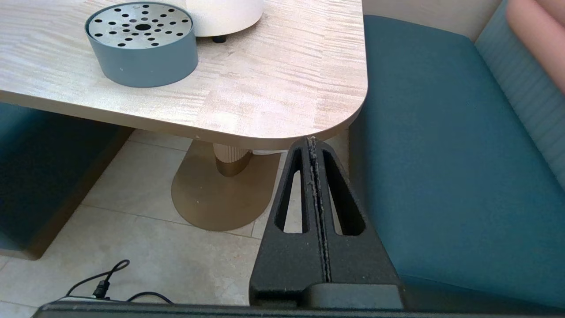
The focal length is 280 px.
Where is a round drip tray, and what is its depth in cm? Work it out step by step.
Location: (140, 32)
Endpoints: (94, 52), (194, 36)
Apparent size = √((194 − 94)² + (52 − 36)²) = 101 px
Actual size ≈ 11.1 cm
Distance = focal length × actual size ÷ apparent size = 280 × 11.1 ÷ 101 = 30.8 cm
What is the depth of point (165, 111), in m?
0.316
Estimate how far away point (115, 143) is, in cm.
110.0
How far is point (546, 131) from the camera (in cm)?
85.8
